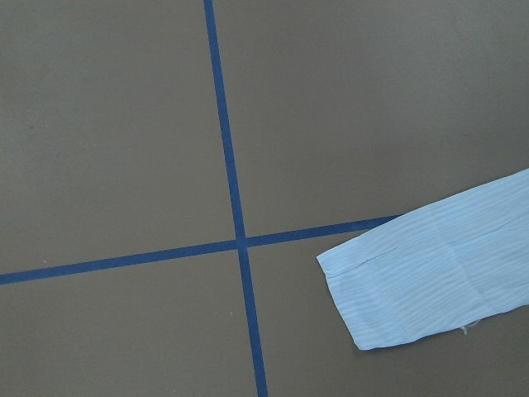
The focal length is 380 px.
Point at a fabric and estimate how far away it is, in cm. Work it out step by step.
Position in the image: (445, 266)
Opposite edges: (420, 207), (462, 326)
Apparent size = sqrt((462 - 420)**2 + (326 - 207)**2) = 126 px
Physical size ~ 12.3 cm
Depth = focal length * physical size / apparent size = 380 * 12.3 / 126 = 37.1 cm
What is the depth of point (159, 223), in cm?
39.6
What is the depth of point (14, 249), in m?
0.392
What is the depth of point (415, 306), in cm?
37.9
